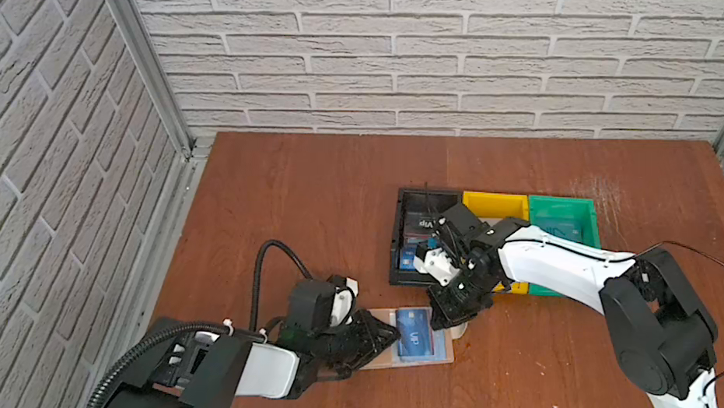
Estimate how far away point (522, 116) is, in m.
1.239
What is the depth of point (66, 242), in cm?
86.3
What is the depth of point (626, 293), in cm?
56.1
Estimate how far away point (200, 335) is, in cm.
54.2
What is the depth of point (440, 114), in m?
1.235
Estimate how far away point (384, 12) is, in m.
1.044
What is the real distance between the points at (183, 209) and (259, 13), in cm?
41.6
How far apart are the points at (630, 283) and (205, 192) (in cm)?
89.2
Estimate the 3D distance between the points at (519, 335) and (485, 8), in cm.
59.2
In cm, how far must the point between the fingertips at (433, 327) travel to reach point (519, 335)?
14.7
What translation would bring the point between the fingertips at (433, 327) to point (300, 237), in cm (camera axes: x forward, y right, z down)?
12.7, -25.5, -14.3
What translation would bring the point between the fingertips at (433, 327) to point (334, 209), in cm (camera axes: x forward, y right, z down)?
17.9, -19.8, -19.8
